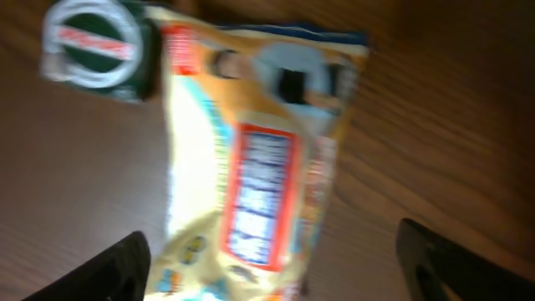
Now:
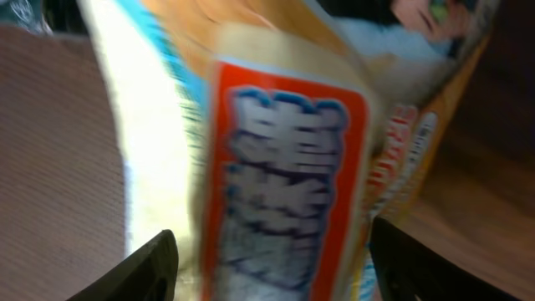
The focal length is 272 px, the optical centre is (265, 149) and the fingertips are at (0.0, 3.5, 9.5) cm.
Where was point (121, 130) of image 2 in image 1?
[173, 150]
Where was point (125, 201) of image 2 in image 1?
[167, 195]
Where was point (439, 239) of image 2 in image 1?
[339, 209]
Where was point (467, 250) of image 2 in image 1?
[353, 214]
